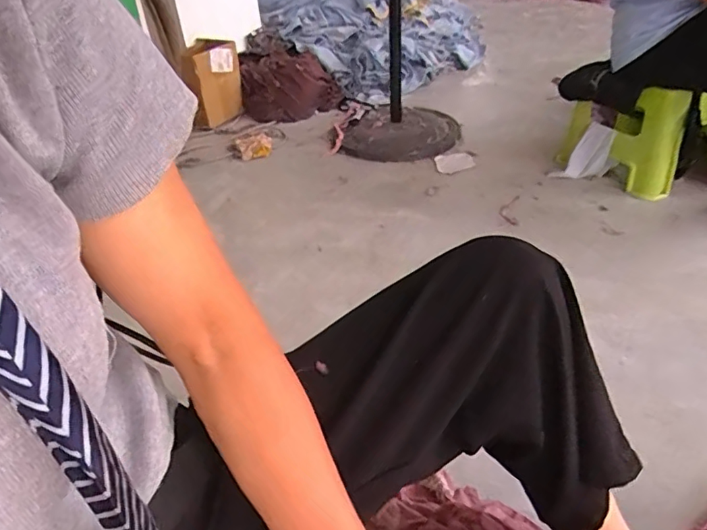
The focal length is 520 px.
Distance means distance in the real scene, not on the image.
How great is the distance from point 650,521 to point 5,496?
2.497 feet

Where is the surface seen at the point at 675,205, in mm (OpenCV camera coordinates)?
(774, -144, 1257)

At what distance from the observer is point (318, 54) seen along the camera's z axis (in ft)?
6.422

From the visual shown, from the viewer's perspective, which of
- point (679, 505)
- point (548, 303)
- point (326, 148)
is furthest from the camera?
point (326, 148)

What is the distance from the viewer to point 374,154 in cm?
155.7

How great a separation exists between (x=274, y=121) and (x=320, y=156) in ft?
0.999

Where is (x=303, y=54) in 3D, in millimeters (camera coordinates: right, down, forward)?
(-182, -772, 1916)

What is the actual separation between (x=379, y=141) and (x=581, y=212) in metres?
0.620

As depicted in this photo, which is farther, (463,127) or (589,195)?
(463,127)

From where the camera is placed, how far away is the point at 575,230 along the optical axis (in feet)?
4.012

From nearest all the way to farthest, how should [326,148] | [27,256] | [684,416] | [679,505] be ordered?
[27,256] < [679,505] < [684,416] < [326,148]

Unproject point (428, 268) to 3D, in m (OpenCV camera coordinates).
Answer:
(0.067, 0.003, 0.467)

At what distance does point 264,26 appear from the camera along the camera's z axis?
6.726 ft

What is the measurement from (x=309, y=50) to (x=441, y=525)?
175.5cm

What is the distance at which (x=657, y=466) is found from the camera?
0.723 meters

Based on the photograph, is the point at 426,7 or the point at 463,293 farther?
the point at 426,7

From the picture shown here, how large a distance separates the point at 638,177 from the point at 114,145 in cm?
131.3

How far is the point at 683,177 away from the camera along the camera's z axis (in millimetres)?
1255

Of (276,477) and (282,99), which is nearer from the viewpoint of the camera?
(276,477)

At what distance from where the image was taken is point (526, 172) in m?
1.395

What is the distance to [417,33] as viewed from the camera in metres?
2.151

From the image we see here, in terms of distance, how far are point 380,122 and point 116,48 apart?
4.784 feet

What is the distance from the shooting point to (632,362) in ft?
2.900
